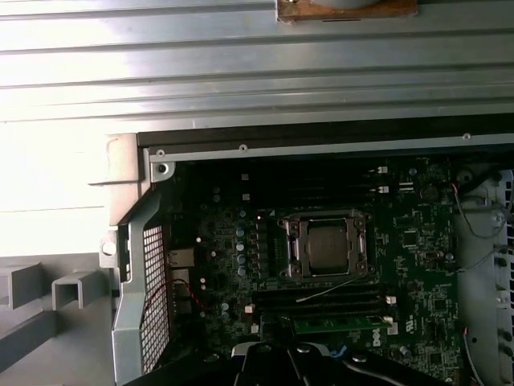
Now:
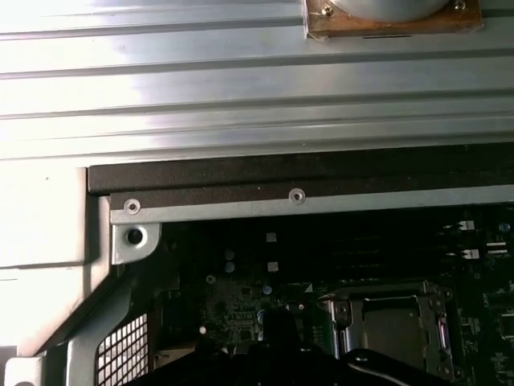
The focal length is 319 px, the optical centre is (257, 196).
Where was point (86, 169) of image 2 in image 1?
[136, 134]
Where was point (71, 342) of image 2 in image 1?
[129, 224]
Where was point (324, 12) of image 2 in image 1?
[291, 0]
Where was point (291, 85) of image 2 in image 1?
[264, 61]
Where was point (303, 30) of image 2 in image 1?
[275, 14]
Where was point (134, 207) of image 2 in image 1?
[161, 154]
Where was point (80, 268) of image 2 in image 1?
[136, 184]
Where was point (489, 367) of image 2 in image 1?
[392, 265]
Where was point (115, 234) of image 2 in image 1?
[152, 167]
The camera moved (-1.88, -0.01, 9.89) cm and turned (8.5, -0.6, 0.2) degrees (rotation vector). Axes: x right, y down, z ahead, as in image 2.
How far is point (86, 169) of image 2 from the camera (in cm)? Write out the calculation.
Same point in image 1: (136, 134)
Lens distortion: small
Without the rotation = (136, 134) rotated by (-8.5, 0.6, -0.2) degrees = (142, 183)
Parallax in x = 142 - 86 = 56 px
Pixels from centre = 142 - 257 = -115 px
Depth = (focal length * move right - pixels from centre * move ahead) / parallax = (319 * (-1.88) - (-115) * 9.89) / 56 = (-599.72 - (-1137.35)) / 56 = 537.63 / 56 = 9.6 cm
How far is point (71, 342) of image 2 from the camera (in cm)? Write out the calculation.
Same point in image 1: (129, 224)
Lens distortion: small
Without the rotation = (129, 224) rotated by (-8.5, 0.6, -0.2) degrees = (130, 273)
Parallax in y = 273 - 342 = -69 px
Pixels from centre = 273 - 196 = 77 px
Depth = (focal length * move down - pixels from centre * move ahead) / parallax = (319 * (-0.01) - 77 * 9.89) / (-69) = (-3.19 - 761.53) / (-69) = -764.72 / (-69) = 11.1 cm
